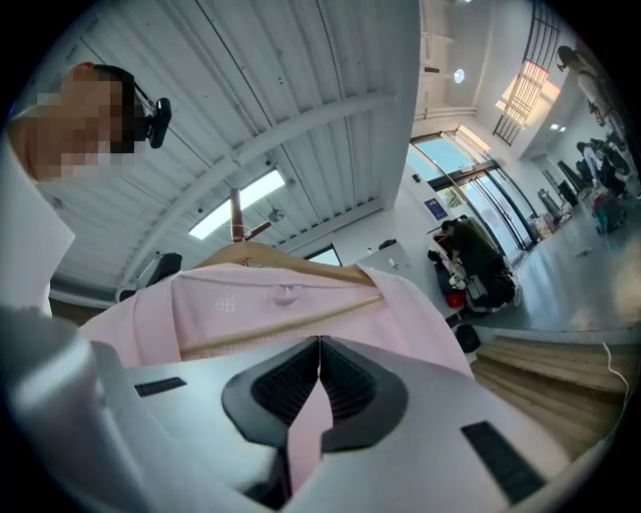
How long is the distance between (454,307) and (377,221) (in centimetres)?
188.5

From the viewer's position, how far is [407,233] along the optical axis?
2425mm

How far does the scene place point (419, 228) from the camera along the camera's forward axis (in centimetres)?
237.9

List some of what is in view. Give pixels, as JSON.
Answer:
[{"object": "hanger bar", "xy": [291, 266]}]

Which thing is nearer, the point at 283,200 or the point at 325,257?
the point at 283,200

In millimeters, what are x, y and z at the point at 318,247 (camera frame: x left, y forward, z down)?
(28, 2980, -257)

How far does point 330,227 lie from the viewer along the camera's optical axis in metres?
2.759

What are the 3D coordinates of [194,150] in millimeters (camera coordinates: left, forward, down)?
(1123, 950, -988)

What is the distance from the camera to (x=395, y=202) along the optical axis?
8.231 ft

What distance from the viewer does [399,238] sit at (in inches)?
96.40

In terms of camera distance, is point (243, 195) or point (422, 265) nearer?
point (243, 195)

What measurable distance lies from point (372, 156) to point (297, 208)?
129.9 cm

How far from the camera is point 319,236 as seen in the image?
9.315ft

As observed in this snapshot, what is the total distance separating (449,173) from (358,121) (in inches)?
122.86

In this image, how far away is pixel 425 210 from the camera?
2435 millimetres

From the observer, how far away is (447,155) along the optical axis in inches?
113.23

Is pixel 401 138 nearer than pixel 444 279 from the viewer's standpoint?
Yes

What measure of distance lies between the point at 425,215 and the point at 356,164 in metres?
1.613
